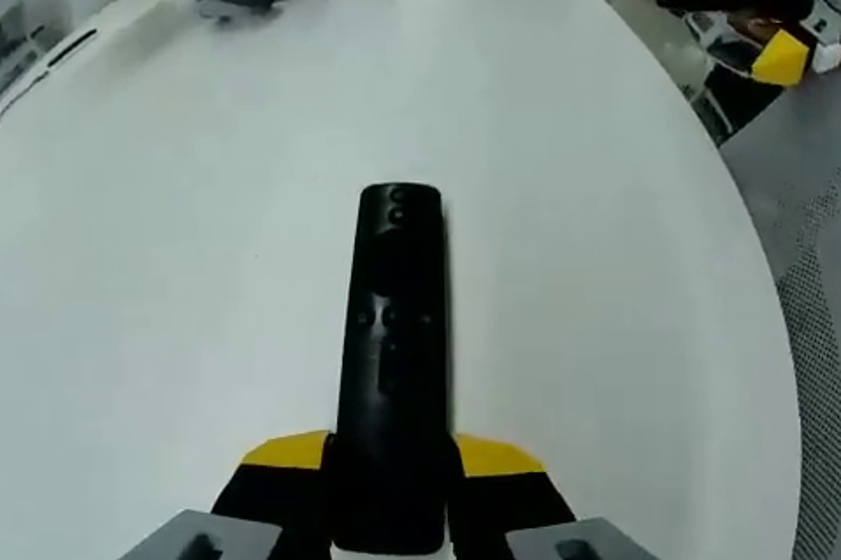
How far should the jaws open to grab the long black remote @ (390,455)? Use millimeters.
34 mm
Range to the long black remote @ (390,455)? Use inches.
3.9 in
